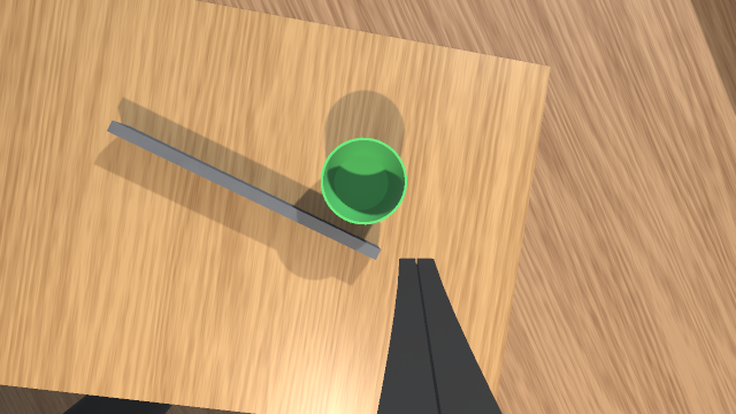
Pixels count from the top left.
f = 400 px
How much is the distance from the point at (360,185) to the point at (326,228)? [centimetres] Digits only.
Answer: 4.6
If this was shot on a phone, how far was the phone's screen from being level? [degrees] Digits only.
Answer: 4
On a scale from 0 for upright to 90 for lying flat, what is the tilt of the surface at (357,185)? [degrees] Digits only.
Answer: 90
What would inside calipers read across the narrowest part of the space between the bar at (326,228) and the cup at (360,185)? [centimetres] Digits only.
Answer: 1.1
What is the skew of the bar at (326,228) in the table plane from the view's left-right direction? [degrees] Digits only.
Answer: 26
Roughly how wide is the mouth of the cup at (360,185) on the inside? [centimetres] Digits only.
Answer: 5.8
